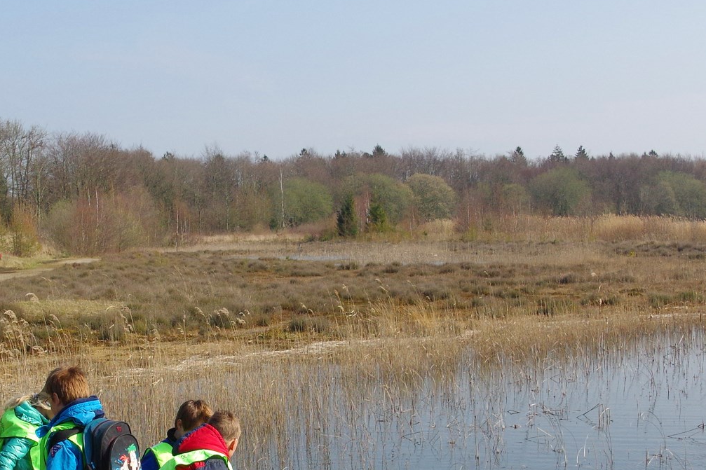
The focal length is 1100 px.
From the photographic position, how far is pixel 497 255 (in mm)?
43987

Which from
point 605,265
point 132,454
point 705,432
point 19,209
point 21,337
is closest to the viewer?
point 132,454

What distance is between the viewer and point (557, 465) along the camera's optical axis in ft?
34.7

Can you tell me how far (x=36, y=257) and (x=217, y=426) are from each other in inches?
1955

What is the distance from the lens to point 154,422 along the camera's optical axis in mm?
11792

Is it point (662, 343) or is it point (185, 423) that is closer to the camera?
point (185, 423)

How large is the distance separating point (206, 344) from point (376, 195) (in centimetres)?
6062

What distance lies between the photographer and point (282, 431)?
11.9 metres

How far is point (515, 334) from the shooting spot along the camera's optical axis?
19123mm

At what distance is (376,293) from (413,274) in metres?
7.00

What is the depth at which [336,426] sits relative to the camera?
12.2 m

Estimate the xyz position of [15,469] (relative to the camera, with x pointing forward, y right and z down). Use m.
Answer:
(6.03, -1.82, 1.28)

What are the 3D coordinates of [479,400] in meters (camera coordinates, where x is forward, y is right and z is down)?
(13.72, 1.61, 2.10)

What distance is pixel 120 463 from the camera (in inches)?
202

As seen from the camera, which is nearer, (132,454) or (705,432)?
(132,454)

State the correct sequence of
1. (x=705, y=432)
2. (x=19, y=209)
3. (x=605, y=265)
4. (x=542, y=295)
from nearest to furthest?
(x=705, y=432) → (x=542, y=295) → (x=605, y=265) → (x=19, y=209)

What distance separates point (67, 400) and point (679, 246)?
39.0 metres

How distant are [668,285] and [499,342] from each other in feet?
35.9

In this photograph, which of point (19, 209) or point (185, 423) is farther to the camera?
point (19, 209)

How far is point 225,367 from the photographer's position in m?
16.4

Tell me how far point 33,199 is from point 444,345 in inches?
2574

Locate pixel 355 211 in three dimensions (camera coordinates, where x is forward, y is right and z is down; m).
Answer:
(74.97, 0.24, -1.57)

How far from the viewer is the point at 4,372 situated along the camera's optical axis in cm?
1548
